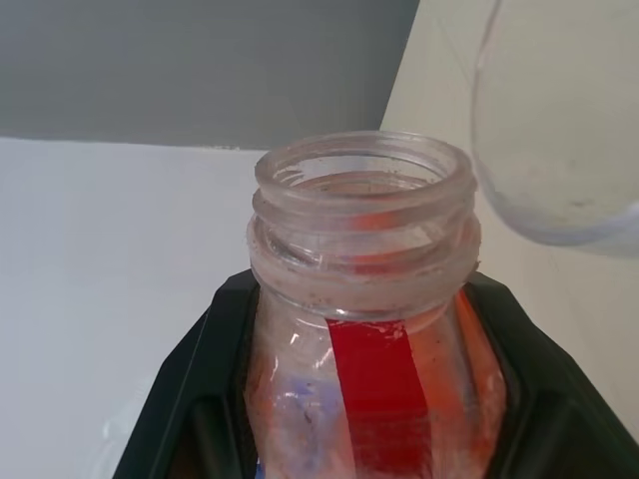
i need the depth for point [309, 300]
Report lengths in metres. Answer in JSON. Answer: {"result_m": 0.065}
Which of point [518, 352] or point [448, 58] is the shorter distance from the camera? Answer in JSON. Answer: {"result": "point [518, 352]"}
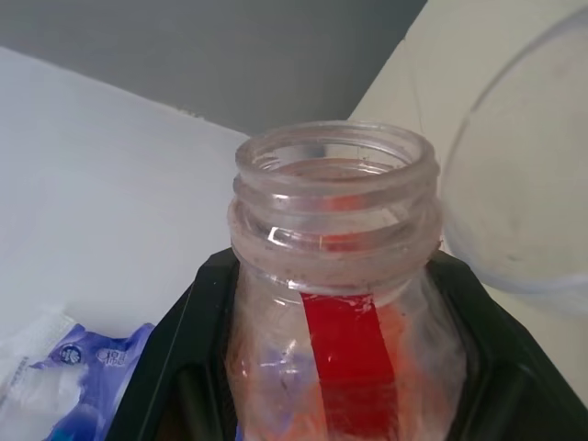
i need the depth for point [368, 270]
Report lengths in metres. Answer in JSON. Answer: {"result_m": 0.066}
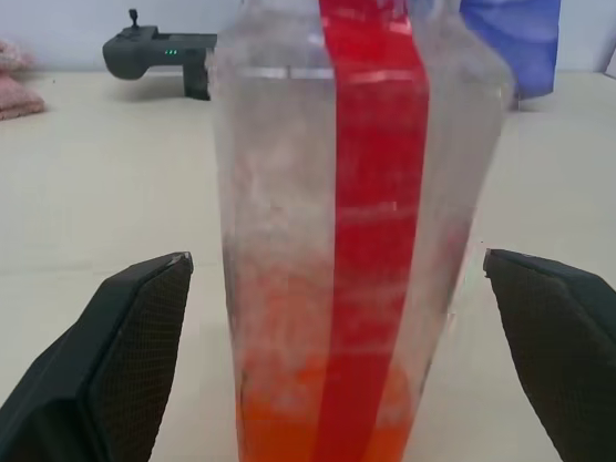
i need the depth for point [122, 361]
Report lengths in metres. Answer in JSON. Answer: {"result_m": 0.064}
